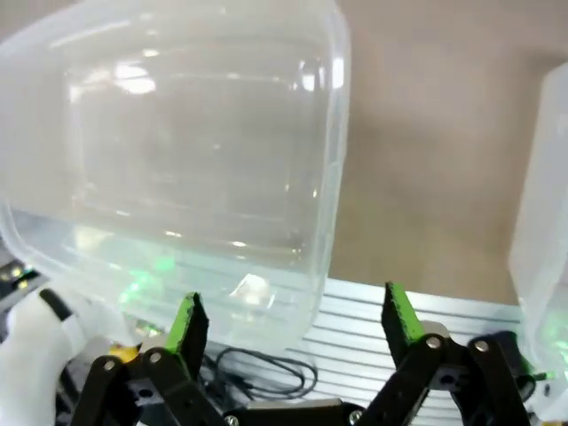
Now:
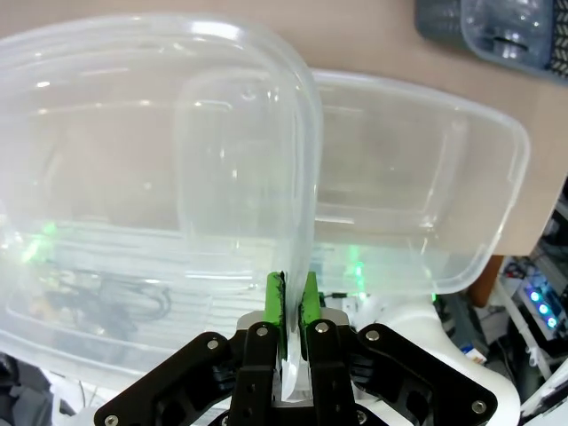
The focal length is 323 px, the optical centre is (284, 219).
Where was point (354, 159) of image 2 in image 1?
out of view
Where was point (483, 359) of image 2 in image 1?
out of view
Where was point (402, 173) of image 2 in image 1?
out of view
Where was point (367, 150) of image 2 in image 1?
out of view
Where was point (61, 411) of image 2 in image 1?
out of view
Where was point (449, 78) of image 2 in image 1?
out of view
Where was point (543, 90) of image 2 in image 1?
out of view
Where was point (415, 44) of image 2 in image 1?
out of view
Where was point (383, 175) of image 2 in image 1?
out of view
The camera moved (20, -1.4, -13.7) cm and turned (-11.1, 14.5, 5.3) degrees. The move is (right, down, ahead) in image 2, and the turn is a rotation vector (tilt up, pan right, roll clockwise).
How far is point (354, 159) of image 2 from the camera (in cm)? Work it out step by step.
In image 1: out of view, so can't triangulate
Depth: about 35.8 cm
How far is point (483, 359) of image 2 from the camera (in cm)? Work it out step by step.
In image 1: out of view, so can't triangulate
Depth: about 129.3 cm
